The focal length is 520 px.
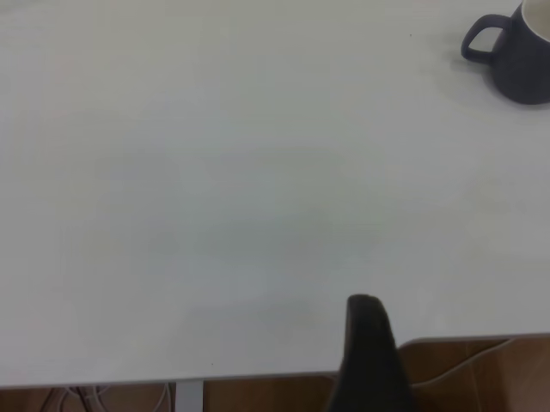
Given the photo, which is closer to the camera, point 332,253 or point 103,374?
point 103,374

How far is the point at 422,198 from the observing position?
1.673 ft

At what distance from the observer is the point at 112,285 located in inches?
18.84

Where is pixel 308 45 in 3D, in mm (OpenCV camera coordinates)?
(31, -190, 600)

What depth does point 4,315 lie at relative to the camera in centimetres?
47.0

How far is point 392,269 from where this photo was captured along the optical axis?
18.84 inches

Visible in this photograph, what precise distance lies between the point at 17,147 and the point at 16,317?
0.597 feet

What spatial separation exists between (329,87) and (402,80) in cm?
8.0

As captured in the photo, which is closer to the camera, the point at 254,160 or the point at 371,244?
the point at 371,244

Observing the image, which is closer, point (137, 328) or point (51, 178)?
point (137, 328)

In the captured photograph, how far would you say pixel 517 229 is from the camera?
0.493 meters

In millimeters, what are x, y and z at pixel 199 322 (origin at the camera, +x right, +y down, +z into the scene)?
(-71, 97, 461)

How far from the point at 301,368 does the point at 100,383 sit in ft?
0.555

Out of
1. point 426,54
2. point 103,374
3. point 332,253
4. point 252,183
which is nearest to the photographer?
point 103,374

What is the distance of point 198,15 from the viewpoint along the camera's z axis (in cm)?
62.4

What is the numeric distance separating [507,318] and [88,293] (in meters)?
0.369

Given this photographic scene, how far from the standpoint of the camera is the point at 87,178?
20.81 inches

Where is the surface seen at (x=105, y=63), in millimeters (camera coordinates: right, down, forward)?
(-196, -167, 594)

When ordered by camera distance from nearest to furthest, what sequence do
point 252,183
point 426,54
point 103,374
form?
point 103,374
point 252,183
point 426,54

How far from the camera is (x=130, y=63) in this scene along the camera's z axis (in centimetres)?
59.3

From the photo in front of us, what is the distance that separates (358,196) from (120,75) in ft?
0.973

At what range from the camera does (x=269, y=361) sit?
1.463 ft

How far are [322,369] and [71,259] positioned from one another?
44.5 centimetres
